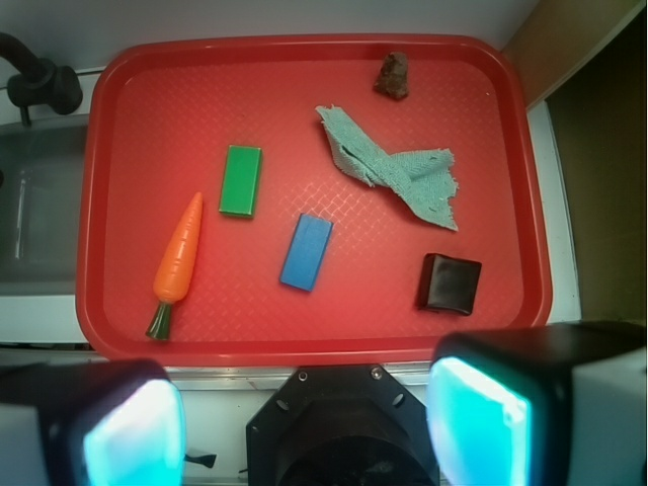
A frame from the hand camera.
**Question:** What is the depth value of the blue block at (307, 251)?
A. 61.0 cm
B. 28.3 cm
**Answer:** B.

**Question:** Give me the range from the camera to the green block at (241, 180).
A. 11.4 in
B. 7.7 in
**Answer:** A.

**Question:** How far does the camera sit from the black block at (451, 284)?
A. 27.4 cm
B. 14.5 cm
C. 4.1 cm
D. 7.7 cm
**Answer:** A.

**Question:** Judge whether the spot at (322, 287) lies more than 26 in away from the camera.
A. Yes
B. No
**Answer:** B.

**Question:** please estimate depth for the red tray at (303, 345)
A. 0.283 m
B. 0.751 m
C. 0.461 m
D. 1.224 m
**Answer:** A.

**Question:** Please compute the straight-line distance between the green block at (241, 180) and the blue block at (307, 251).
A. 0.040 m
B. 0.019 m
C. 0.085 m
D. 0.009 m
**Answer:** C.

